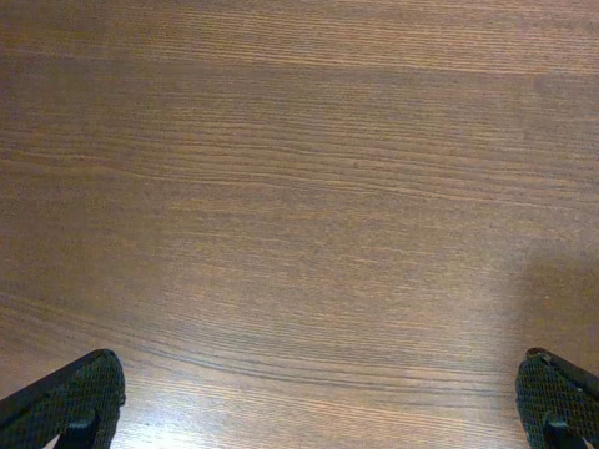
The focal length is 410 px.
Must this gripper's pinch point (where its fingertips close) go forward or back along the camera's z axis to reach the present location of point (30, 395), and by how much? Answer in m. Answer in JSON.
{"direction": "back", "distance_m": 0.023}

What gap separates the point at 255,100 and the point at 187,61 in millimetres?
71

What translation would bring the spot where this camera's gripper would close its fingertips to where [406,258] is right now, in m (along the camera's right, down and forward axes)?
(0.082, -0.006, 0.231)

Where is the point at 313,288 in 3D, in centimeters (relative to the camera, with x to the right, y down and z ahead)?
(1.3, 5.4, 34.1)

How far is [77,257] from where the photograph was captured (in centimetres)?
38.1

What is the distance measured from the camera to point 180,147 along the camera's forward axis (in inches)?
14.26

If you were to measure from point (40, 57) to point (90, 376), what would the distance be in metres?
0.405

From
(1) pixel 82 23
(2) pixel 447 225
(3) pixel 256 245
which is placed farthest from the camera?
(1) pixel 82 23

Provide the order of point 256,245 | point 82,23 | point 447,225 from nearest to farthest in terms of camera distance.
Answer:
point 447,225 < point 256,245 < point 82,23

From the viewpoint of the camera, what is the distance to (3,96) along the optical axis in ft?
1.295

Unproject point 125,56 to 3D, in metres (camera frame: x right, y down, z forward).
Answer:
(-0.155, -0.151, 0.372)

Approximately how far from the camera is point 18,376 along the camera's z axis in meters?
0.394

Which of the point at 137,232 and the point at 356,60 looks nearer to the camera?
the point at 356,60

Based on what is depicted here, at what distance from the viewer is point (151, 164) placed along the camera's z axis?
0.367 meters

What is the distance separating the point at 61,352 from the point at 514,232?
41.2 cm

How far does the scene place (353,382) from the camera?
0.335 metres

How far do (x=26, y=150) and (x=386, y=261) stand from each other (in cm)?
34.5

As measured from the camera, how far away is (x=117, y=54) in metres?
0.373

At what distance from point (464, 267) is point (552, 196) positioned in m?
0.088

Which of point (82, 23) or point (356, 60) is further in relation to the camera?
point (82, 23)

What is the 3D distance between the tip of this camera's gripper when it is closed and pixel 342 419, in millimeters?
276

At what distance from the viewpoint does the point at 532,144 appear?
0.308 meters

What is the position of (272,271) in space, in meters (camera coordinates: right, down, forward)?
(-0.022, 0.040, 0.347)

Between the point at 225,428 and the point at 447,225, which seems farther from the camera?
the point at 225,428

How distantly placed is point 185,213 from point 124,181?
65 mm

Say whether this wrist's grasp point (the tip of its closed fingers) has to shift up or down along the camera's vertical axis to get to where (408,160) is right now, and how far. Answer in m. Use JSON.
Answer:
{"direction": "up", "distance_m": 0.086}

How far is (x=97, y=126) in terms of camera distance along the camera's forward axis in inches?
14.85
